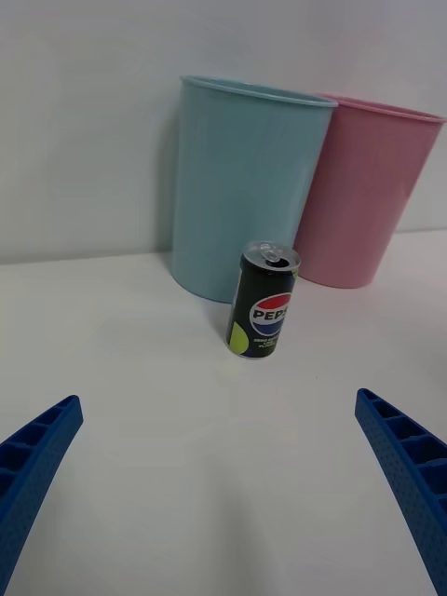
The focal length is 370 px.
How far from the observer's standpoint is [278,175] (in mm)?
356

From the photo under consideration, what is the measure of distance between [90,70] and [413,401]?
455 mm

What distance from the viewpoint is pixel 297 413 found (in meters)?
0.303

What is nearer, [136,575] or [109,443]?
[136,575]

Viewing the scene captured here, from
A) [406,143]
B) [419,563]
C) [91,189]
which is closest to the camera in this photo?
[419,563]

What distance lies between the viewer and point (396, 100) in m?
0.551

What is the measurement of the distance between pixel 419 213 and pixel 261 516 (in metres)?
0.685

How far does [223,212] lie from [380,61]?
0.350m

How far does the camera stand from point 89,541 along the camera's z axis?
0.660 feet

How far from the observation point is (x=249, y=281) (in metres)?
0.316

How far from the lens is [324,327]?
42.0 centimetres

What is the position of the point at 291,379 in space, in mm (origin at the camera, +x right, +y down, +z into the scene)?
(64, 74, 338)

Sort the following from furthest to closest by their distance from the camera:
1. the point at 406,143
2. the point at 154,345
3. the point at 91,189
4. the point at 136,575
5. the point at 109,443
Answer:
the point at 91,189 > the point at 406,143 > the point at 154,345 > the point at 109,443 > the point at 136,575

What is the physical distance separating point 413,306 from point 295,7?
0.395 meters

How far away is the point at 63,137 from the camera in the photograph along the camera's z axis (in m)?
0.397

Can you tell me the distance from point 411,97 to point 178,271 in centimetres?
45.7

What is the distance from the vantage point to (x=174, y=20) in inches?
15.02

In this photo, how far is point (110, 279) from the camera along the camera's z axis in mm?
439

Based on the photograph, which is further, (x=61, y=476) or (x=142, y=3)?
(x=142, y=3)

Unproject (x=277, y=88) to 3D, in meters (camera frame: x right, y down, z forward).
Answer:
(0.068, -0.257, 0.442)

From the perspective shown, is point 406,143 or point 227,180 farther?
point 406,143

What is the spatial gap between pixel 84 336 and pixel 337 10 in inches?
19.11

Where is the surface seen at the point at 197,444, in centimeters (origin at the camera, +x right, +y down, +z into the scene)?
(-1.8, 10.5, 26.5)
